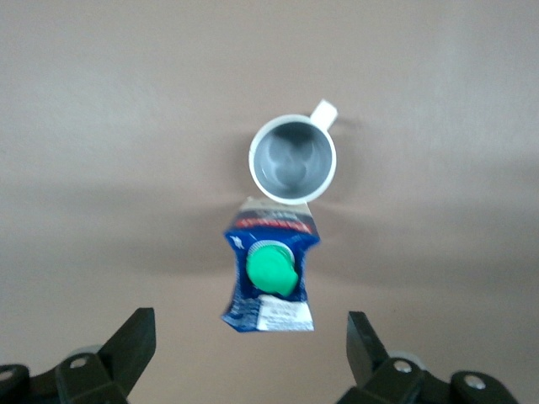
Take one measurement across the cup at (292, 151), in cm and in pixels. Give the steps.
Physical size ≈ 8.4 cm
Endpoints: (291, 204), (293, 114)
Size in the image = sqrt((293 - 291)^2 + (204 - 114)^2) = 90 px
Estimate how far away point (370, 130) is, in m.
0.395
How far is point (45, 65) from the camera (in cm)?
40.1
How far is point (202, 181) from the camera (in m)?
0.413
